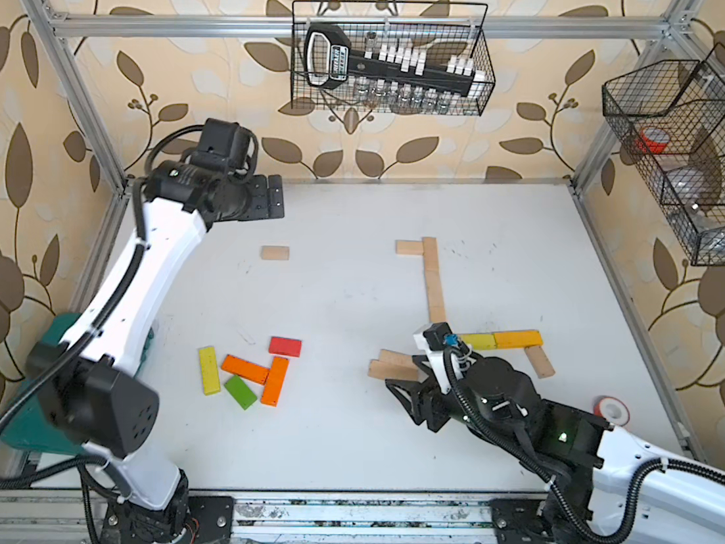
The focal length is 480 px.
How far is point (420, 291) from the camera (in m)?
1.033
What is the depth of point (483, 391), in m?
0.574
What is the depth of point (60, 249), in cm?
100.9
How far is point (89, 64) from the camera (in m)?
1.013
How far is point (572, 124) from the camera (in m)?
1.121
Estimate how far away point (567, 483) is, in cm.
54.9
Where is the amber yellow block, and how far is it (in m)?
(509, 339), 0.937 m
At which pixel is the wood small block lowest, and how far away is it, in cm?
(537, 357), 92.5 cm
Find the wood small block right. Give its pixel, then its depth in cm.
(404, 248), 108.9 cm
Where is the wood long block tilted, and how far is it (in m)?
(431, 262), 1.072 m
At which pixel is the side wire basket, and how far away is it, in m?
(703, 152), 0.825 m
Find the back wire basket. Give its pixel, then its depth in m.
(467, 39), 0.934 m
